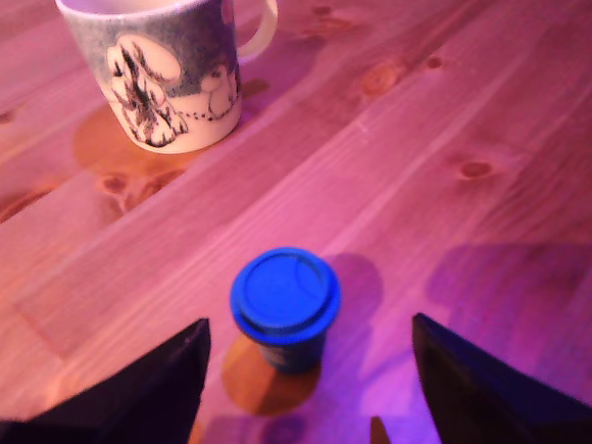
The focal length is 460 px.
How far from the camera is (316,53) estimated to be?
0.32m

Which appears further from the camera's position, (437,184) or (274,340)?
(437,184)

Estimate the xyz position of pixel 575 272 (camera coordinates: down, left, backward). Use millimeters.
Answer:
(21, -116, -194)

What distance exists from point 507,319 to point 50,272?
0.651ft

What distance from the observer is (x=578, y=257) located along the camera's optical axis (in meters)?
0.20

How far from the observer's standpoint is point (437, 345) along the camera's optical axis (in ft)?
0.35

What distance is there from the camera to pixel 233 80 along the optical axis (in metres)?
0.25

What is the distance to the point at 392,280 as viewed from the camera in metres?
0.20

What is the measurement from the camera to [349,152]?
25.3 centimetres

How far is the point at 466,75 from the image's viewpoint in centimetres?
29.3

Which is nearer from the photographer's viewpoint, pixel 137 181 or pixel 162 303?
pixel 162 303

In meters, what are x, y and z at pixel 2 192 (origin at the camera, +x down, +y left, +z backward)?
(-0.016, 0.158, -0.248)

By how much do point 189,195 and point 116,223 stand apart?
0.124 ft

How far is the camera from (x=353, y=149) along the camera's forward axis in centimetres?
25.4

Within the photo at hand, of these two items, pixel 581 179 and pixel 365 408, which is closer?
pixel 365 408

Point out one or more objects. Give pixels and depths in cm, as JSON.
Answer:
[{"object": "coffee cup", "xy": [161, 66], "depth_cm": 21.7}]

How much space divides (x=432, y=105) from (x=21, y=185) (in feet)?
0.77

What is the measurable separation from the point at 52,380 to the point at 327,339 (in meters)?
0.11
